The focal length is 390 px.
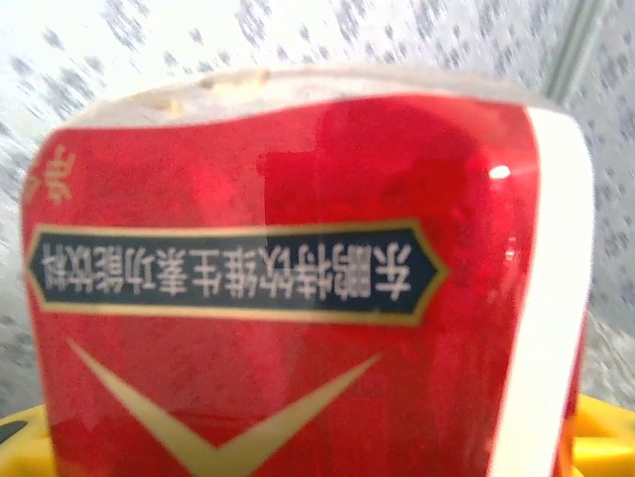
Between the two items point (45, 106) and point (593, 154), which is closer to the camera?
point (45, 106)

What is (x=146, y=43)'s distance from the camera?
0.346 meters

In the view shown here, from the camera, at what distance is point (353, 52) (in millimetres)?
455

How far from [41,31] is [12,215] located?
16.5 cm

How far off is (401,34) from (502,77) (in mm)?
230

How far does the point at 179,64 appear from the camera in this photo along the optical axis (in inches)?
14.45

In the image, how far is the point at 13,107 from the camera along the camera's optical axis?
320mm

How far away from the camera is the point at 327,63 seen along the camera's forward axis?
44.5 cm

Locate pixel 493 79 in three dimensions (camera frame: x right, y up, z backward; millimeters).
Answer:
(267, 249, -601)

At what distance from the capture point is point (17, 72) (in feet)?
1.018

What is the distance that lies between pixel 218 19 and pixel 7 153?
0.729ft

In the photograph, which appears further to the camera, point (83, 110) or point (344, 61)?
point (344, 61)

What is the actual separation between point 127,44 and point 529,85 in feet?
2.024

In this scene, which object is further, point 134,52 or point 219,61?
point 219,61

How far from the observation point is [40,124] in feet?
1.097

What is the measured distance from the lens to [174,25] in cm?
35.0

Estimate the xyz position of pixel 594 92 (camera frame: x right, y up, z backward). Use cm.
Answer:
(44.6, 23.9, -63.0)
